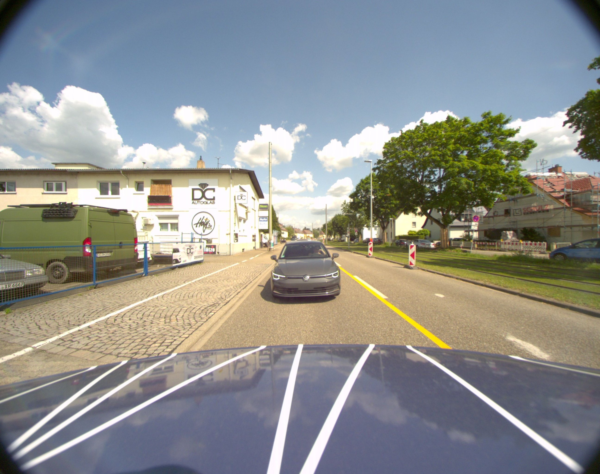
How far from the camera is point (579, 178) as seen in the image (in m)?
27.5

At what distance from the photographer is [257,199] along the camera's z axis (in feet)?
90.1

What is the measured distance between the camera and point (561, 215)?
23638 millimetres

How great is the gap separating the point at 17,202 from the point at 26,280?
22.1 meters

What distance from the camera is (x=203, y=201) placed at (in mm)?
17823

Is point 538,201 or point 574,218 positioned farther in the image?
point 538,201

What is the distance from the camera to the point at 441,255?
61.7 ft

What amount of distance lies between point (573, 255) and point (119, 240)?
22.5m

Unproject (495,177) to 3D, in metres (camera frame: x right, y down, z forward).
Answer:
(17.32, -5.50, 18.84)

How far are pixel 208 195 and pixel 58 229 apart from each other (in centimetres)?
1170

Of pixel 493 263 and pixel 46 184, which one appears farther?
pixel 46 184

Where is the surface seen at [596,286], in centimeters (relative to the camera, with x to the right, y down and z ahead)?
(1002, 159, 715)

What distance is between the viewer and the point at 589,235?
22.0 meters

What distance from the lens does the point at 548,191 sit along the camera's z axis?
989 inches

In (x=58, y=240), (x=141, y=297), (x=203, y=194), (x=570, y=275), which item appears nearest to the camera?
(x=141, y=297)

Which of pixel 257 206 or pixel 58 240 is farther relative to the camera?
pixel 257 206

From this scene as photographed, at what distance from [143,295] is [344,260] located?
11.5m

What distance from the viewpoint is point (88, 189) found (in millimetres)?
17927

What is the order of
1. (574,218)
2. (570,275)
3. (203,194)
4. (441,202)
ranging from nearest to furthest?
(570,275) → (203,194) → (441,202) → (574,218)

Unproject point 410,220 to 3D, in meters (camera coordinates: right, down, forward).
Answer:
(30.81, -5.36, 59.67)

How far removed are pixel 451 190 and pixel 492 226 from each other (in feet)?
63.3

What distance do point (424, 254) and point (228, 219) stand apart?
61.3 ft

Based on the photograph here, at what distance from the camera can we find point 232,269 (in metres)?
10.8
